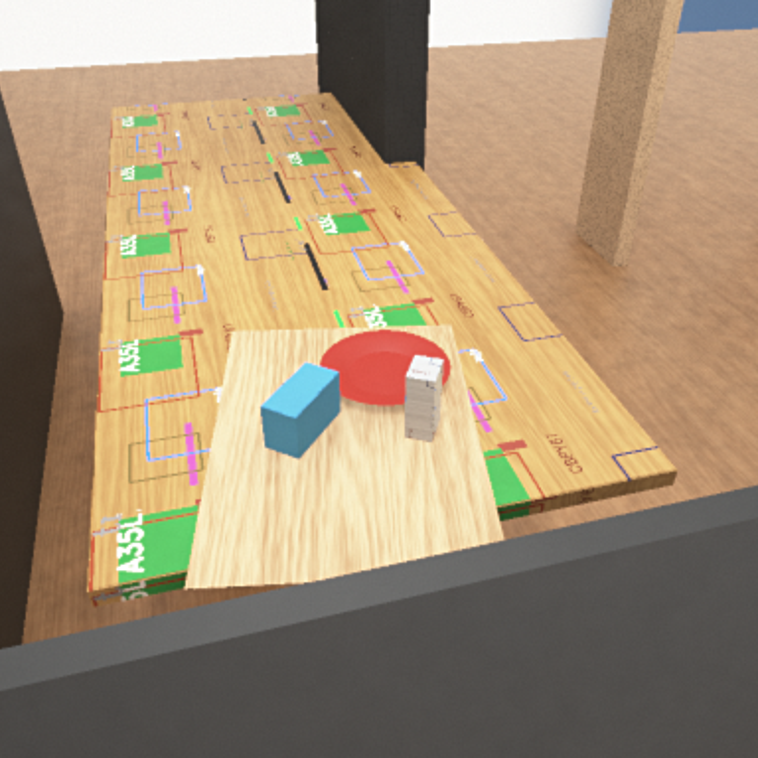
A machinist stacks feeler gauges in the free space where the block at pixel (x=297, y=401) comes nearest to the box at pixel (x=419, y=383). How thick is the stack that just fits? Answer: 9.1 centimeters
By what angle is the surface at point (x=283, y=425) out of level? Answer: 89°
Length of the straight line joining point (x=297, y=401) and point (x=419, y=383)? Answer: 14.5 centimeters
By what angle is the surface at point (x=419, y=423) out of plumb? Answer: 0°
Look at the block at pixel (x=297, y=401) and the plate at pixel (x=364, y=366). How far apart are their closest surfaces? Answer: 1.2 centimeters
